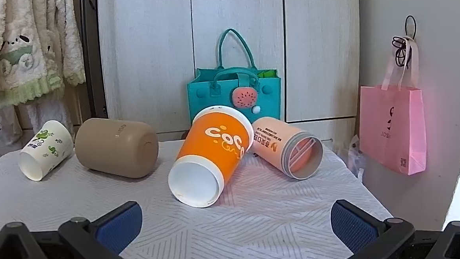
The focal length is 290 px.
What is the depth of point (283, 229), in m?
0.27
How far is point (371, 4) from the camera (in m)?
1.03
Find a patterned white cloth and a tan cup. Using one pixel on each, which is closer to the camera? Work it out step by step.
Patterned white cloth: pixel (267, 231), depth ~ 27.1 cm
Tan cup: pixel (118, 147), depth ~ 34.8 cm
Comparison: 27.1 < 34.8
Closer: patterned white cloth
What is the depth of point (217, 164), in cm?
30.9
